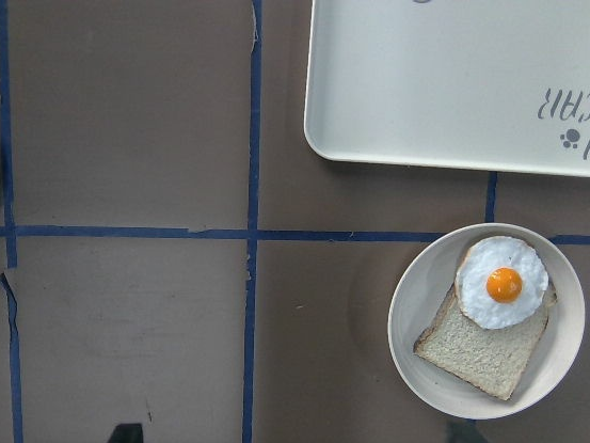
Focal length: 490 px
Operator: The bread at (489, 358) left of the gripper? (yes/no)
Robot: no
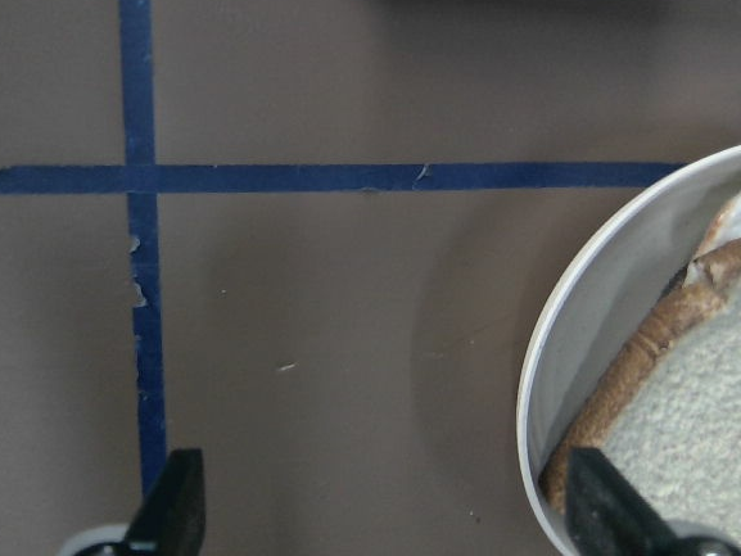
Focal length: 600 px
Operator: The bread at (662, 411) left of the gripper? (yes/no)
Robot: no
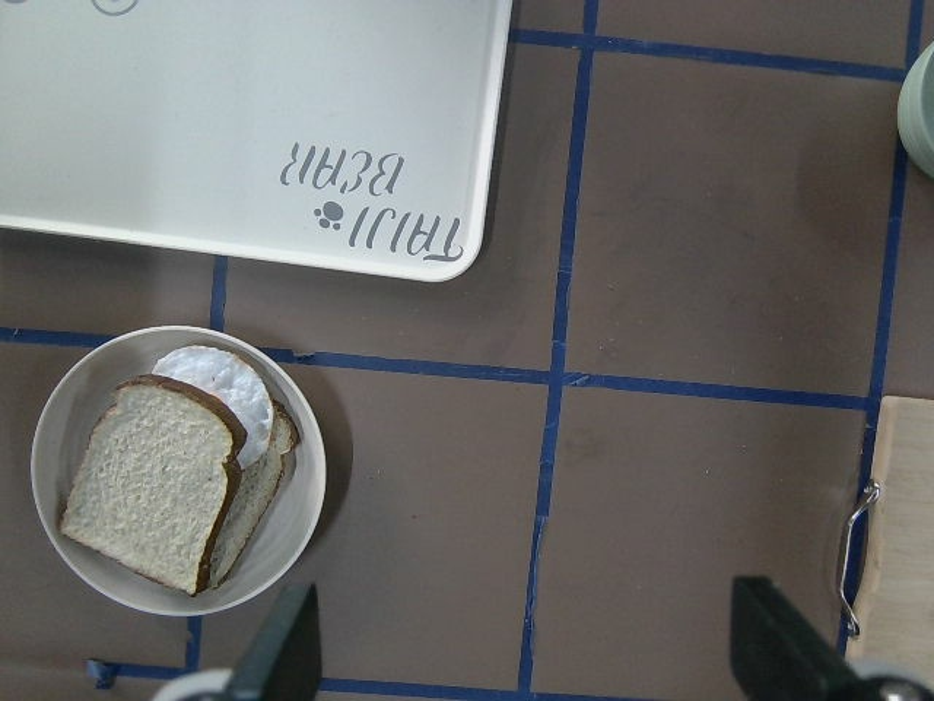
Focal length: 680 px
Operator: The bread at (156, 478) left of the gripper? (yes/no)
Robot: yes
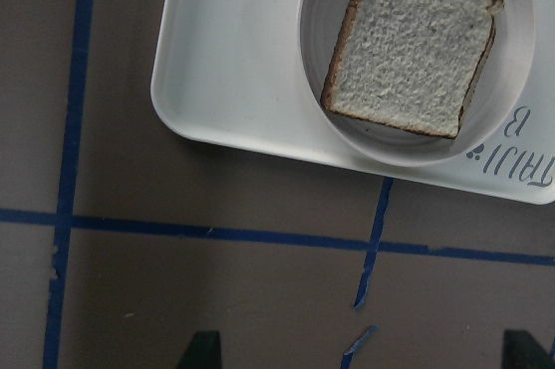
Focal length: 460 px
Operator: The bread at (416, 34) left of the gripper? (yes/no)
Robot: no
